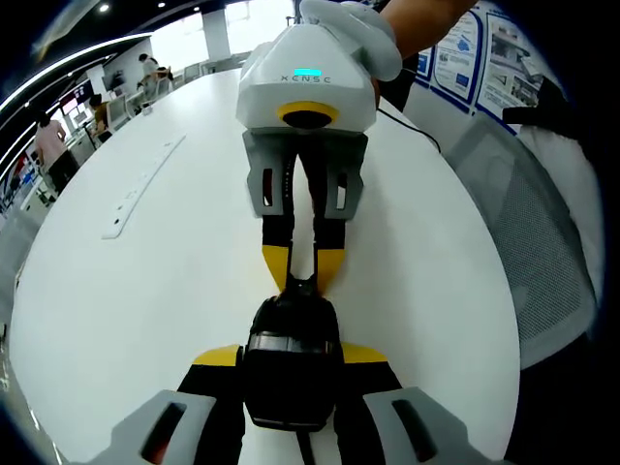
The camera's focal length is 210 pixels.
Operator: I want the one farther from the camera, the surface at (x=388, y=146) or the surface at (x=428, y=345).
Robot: The surface at (x=388, y=146)
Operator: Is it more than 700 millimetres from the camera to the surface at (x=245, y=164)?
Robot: Nope
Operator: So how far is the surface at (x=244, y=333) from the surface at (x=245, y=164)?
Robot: 242 millimetres
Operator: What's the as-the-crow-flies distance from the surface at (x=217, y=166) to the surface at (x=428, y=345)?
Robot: 364 millimetres
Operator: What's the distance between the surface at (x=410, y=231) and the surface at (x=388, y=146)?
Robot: 205 millimetres
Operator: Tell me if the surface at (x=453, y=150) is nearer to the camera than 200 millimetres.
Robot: Nope
